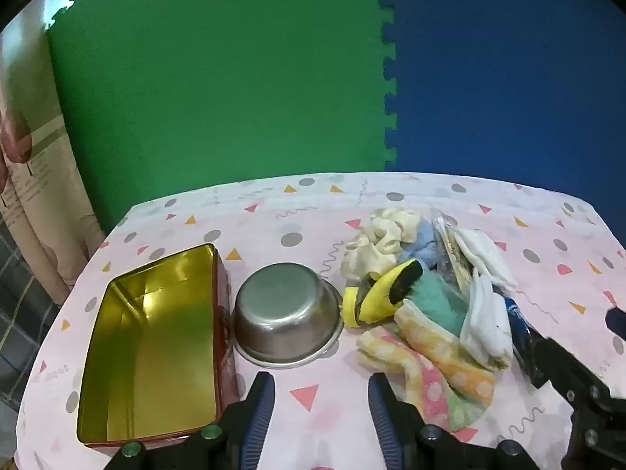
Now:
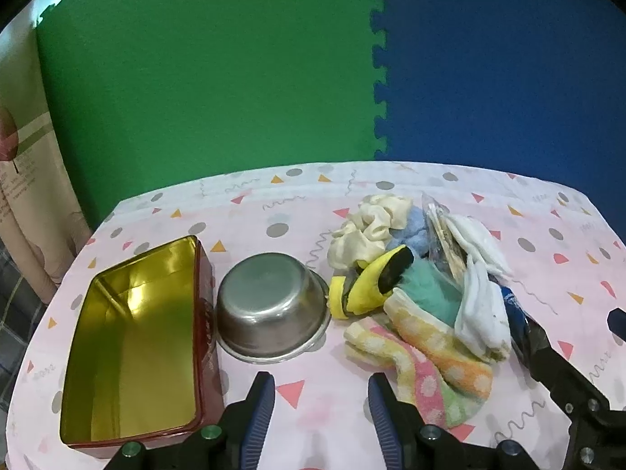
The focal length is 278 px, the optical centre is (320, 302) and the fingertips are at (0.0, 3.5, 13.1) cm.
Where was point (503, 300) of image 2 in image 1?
[506, 311]
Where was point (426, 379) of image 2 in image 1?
[432, 384]
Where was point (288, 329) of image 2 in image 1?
[302, 336]
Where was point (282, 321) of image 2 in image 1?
[296, 328]
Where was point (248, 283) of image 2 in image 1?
[265, 291]
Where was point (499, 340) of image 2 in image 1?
[501, 349]
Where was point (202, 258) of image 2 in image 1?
[219, 266]
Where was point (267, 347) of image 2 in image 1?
[282, 353]
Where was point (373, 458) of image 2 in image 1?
[379, 458]
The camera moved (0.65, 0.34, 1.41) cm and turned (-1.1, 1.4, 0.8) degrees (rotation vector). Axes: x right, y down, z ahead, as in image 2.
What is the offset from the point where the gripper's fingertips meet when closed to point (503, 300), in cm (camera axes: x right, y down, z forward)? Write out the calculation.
In image 1: (506, 311)
Lens distortion: too large to triangulate
Estimated depth ≈ 21.8 cm
Right of the camera ≈ 17.0 cm
Down from the camera ≈ -0.2 cm
From the fingertips = (right, down, depth) − fingertips = (17.0, -0.2, 21.8) − (0.0, 3.5, 13.1) = (17.0, -3.7, 8.7) cm
Would the fingertips close on that exact spot? no
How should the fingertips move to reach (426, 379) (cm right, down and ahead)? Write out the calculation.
In image 1: (432, 384)
Lens distortion: too large to triangulate
Estimated depth ≈ 19.3 cm
Right of the camera ≈ 8.0 cm
Down from the camera ≈ 5.7 cm
From the fingertips = (right, down, depth) − fingertips = (8.0, 5.7, 19.3) − (0.0, 3.5, 13.1) = (8.0, 2.2, 6.2) cm
Would the fingertips close on that exact spot? no
